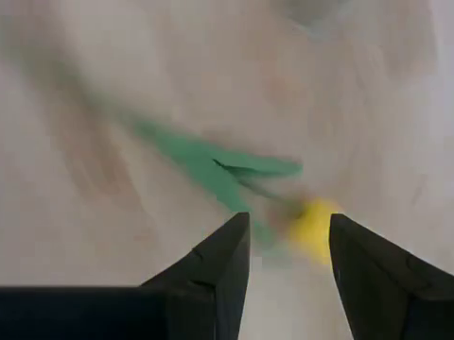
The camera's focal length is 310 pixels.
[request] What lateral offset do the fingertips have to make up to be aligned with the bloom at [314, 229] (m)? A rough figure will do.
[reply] 0.03 metres to the right.
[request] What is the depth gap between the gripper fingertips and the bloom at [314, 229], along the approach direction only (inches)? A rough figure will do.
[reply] About 4 inches.
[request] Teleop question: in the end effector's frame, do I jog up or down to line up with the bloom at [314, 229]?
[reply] Down.
